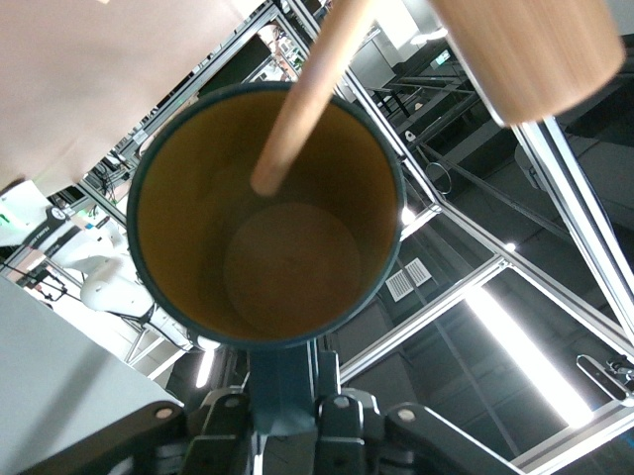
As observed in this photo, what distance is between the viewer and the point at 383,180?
107 millimetres

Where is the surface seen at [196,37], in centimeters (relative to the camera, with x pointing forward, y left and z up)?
(114.7, 37.2, 61.7)

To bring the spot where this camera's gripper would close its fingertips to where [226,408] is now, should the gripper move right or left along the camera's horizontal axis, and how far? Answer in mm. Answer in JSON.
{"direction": "left", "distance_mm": 18}

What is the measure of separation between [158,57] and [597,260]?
1107 millimetres

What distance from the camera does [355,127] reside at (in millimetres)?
103

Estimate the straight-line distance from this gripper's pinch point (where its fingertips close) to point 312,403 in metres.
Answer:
0.051

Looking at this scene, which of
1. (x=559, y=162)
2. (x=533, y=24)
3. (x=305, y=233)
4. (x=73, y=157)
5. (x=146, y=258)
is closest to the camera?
(x=533, y=24)

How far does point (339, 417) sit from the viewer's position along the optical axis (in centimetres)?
11.0

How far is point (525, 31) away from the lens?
0.074 metres

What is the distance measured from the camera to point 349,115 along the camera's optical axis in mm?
100

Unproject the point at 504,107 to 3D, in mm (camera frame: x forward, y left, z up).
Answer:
(88, -42, 31)

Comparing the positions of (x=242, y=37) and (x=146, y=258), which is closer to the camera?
(x=146, y=258)

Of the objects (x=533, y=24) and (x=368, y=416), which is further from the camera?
(x=368, y=416)

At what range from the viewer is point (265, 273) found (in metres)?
0.145

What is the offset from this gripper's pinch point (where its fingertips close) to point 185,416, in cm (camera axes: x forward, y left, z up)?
(-5.0, 3.0, 1.0)

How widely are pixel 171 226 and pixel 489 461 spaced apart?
104 mm

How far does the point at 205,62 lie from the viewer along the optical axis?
2.091 m

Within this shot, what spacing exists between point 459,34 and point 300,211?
8.4 centimetres

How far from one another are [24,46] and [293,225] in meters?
0.588

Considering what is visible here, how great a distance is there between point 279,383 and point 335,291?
3.9 cm

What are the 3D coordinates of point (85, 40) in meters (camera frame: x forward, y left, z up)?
(0.629, 0.388, 0.334)

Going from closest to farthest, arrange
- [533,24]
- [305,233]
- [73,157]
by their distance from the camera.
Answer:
[533,24]
[305,233]
[73,157]

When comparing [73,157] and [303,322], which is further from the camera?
[73,157]

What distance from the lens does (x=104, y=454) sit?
0.093 m

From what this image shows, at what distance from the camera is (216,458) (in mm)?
86

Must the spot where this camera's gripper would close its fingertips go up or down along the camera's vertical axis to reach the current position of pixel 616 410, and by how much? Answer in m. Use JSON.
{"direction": "down", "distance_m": 0.263}

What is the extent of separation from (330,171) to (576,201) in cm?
58.1
